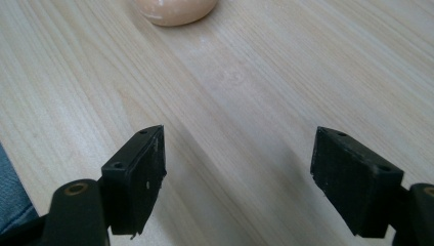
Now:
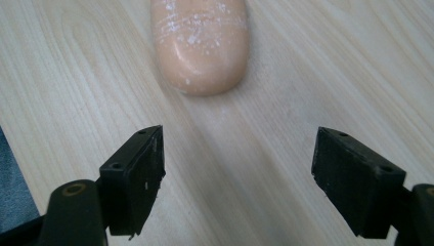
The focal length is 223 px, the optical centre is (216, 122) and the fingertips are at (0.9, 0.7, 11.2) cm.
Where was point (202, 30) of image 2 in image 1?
out of view
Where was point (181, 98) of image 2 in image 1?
[157, 33]
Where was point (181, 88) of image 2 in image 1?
[155, 13]
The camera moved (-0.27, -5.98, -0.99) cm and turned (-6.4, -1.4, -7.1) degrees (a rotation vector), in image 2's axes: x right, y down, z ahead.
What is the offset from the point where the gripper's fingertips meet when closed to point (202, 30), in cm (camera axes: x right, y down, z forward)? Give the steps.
Same point in image 1: out of view, so can't triangulate
Estimated depth: about 12.1 cm
Right of the camera = (x - centre x) * depth / focal length = (202 - 216) * 12.1 / 223 = -0.8 cm
Down from the camera = (y - centre y) * depth / focal length = (30 - 122) * 12.1 / 223 = -5.0 cm
From the fingertips = (right, down, depth) - fingertips = (-0.8, -5.0, 12.1) - (0.9, 0.7, 11.2) = (-1.7, -5.7, 0.9) cm
Between the fingers? no
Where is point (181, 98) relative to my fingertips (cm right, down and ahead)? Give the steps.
Same point in image 1: (157, 33)
Lens distortion: small
Corrected for the turn = (157, 33) rotated by (6.4, 1.4, 7.1) degrees = (173, -3)
Parallax in y = -3 - 98 = -101 px
Pixels from centre = -3 - 122 = -125 px
Depth = (focal length * move down - pixels from centre * move ahead) / parallax = (223 * (-5.98) - (-125) * (-0.99)) / (-101) = (-1333.54 - 123.75) / (-101) = -1457.29 / (-101) = 14.4 cm
Right of the camera = (x - centre x) * depth / focal length = (181 - 216) * 14.4 / 223 = -2.3 cm
Down from the camera = (y - centre y) * depth / focal length = (98 - 122) * 14.4 / 223 = -1.5 cm
From the fingertips = (right, down, depth) - fingertips = (-2.3, -1.5, 14.4) - (0.9, 0.7, 11.2) = (-3.2, -2.2, 3.2) cm
Between the fingers? no
